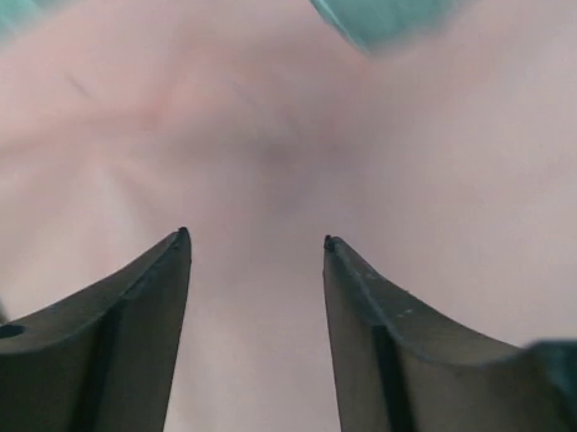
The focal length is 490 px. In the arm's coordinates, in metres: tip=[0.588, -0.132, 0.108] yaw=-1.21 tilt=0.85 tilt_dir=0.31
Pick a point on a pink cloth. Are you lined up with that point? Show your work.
Pink cloth: at (493, 158)
Spot straight below the gripper: (255, 218)
Error right in the picture ≈ 0.116 m
Error up in the picture ≈ 0.029 m
Picture right, in the arm's axes = (cos(yaw), sin(yaw)) = (cos(-1.21), sin(-1.21)) = (0.353, -0.936)
Picture up, in the arm's axes = (-sin(yaw), cos(yaw)) = (0.936, 0.353)
Move = error right × picture right + error up × picture up = 0.116 × (0.353, -0.936) + 0.029 × (0.936, 0.353) = (0.068, -0.098) m
New position = tip + move = (0.588, -0.132) + (0.068, -0.098) = (0.656, -0.230) m
Distance to move = √(0.068² + (-0.098)²) = 0.119 m
Lined up (within 0.02 m)? 0.119 ≥ 0.02, so no
